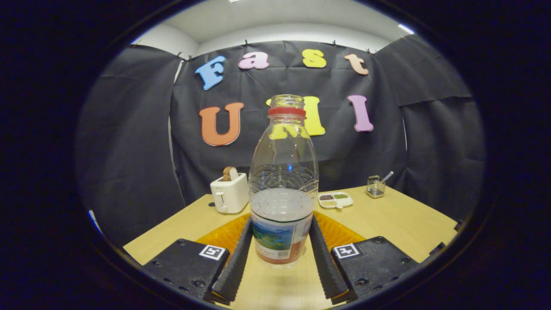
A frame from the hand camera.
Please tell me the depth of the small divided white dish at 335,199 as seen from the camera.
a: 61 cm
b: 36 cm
a: 61 cm
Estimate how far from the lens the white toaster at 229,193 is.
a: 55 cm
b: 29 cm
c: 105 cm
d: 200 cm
a: 55 cm
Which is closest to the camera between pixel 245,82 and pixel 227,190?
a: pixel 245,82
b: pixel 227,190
b: pixel 227,190
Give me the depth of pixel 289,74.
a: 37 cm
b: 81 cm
b: 81 cm
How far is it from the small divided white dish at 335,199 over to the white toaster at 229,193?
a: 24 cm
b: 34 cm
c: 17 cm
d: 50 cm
d: 50 cm
